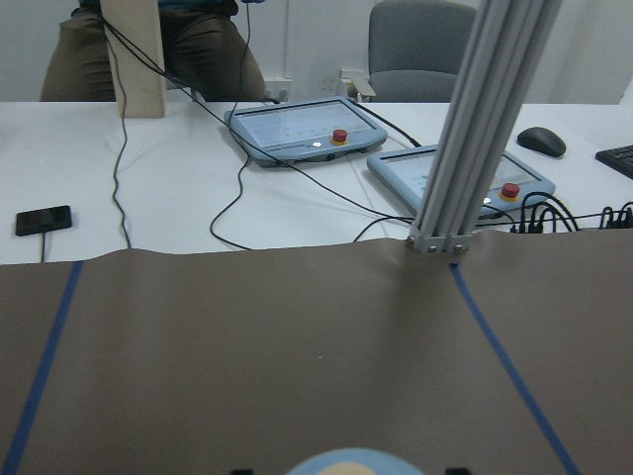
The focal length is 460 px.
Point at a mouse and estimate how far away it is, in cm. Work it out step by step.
Position in the image: (541, 140)
Endpoints: (520, 132), (565, 149)
Apparent size = sqrt((565 - 520)**2 + (149 - 132)**2) = 48 px
Physical size ~ 10.1 cm
Distance = focal length * physical size / apparent size = 460 * 10.1 / 48 = 96.8 cm
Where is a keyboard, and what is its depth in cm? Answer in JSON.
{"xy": [618, 158], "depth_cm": 97.7}
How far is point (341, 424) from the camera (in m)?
0.36
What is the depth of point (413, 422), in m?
0.36
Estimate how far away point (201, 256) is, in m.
0.49
